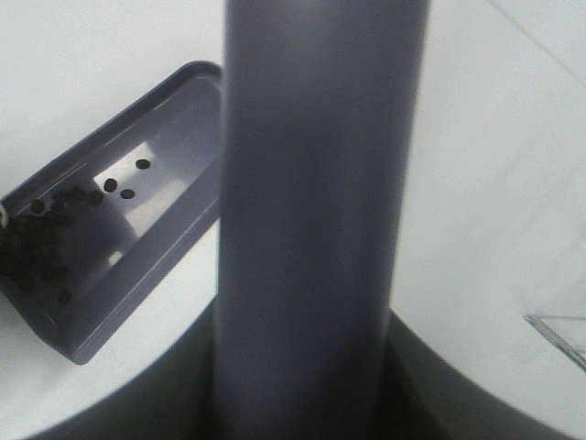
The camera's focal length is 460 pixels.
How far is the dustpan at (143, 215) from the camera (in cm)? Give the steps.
Physical size ≈ 11.3 cm
Edge pixels: (70, 148), (185, 253)
Apparent size = sqrt((185 - 70)^2 + (253 - 148)^2) = 156 px
Depth = focal length * physical size / apparent size = 460 * 11.3 / 156 = 33.3 cm
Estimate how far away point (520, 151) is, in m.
0.36
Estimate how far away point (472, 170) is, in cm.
35.2
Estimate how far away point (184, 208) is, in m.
0.33
